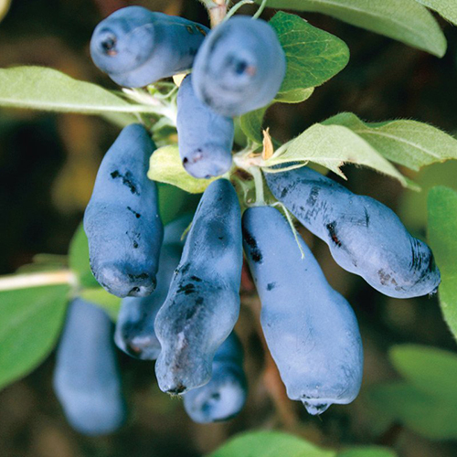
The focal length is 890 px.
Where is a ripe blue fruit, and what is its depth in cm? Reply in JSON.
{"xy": [201, 292], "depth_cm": 10.3}
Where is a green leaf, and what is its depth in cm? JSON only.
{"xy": [334, 151], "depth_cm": 10.4}
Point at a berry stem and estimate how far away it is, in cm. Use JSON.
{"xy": [258, 185], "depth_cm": 11.7}
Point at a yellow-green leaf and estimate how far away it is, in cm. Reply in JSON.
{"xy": [174, 171], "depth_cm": 12.0}
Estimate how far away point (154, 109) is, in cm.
12.4
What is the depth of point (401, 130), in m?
0.115
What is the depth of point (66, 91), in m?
0.122
